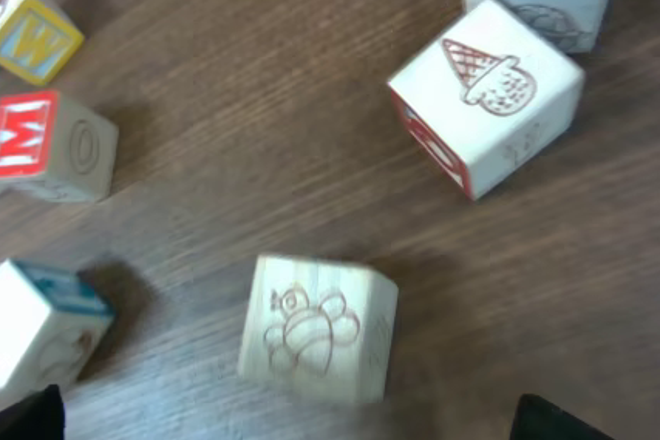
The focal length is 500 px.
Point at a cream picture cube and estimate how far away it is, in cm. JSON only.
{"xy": [320, 308], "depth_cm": 11.6}
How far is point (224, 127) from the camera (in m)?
0.17
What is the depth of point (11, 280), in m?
0.16
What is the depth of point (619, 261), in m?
0.12
